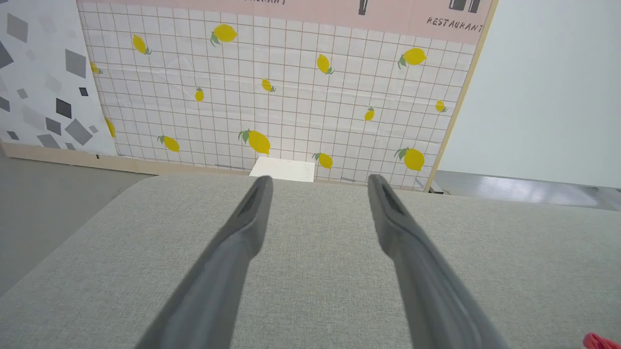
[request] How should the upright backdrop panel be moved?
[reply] Hold it by its edges and lift it gently so it doesn't bend or tip over.
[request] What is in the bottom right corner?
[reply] A small red object, partly visible
[request] What is the direct line distance between the spot at pixel (x=476, y=33) and the tiled lemon-print panel at (x=272, y=95)? (Unit: mm)
[reply] Estimated: 667 millimeters.
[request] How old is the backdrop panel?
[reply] Can't tell from the photo
[request] Is the tiled lemon-print panel at (x=272, y=95) less than 1000 millimeters out from the lens? Return a boolean.
[reply] True
[request] In this image, is the spot at pixel (x=68, y=165) over 570 millimeters away from the camera? Return a boolean.
[reply] True
[request] Which one is farther, camera-wise: the spot at pixel (x=506, y=174) or the spot at pixel (x=469, y=221)?
[reply] The spot at pixel (x=506, y=174), by depth.
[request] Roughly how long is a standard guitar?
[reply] A full-size acoustic guitar is about one metre long.
